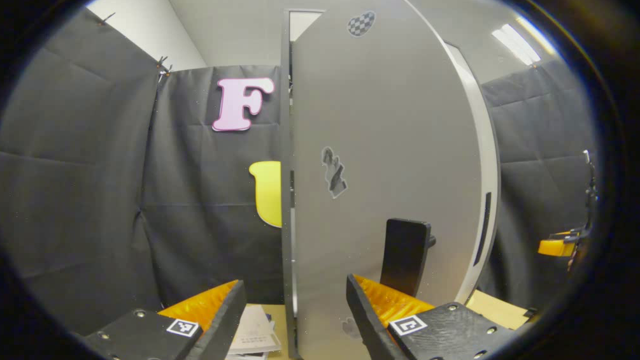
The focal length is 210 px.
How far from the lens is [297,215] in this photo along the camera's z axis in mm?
316

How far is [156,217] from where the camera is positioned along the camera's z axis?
676mm

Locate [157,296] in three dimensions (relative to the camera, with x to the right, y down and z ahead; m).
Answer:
(-0.724, 0.636, 0.564)

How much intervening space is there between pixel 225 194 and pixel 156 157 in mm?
401

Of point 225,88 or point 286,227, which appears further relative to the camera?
point 225,88

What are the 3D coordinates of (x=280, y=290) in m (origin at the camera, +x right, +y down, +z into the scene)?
(-0.166, 0.594, 0.815)

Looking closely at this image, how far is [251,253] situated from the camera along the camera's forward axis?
0.794 metres

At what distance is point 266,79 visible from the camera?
0.877 meters

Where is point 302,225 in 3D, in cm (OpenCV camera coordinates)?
(-2.5, 7.9, 30.6)

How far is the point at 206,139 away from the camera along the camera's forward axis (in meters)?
0.791

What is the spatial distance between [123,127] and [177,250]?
67.1cm

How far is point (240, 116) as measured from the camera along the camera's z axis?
2.724 feet

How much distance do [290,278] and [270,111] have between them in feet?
2.671

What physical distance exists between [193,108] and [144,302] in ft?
3.521

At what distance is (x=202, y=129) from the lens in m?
0.789

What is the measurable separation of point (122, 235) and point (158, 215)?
21.9cm

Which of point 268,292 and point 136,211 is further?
point 268,292

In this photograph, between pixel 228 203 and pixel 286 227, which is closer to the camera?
pixel 286 227

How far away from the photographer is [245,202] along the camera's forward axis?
807mm

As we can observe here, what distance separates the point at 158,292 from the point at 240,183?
77.0cm

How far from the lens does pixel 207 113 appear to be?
31.72 inches
